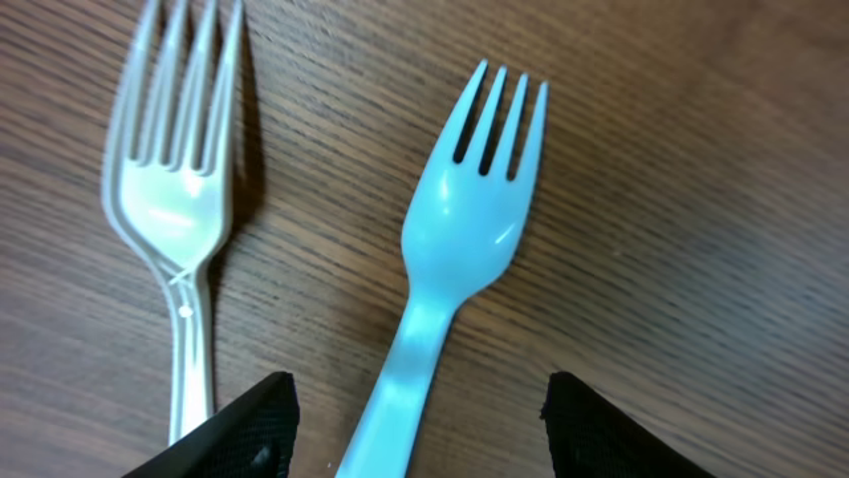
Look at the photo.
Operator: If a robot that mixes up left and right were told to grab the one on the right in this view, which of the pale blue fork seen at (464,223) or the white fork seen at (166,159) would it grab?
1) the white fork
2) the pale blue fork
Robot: 1
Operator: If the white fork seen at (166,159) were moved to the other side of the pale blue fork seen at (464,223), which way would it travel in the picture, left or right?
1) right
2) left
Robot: 1
